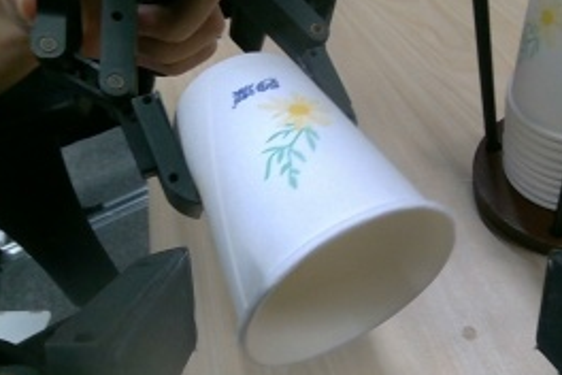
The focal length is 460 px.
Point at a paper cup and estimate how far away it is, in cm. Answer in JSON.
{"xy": [333, 239], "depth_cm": 9.9}
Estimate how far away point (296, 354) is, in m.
0.141
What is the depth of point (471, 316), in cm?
20.9
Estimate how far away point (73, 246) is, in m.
0.474
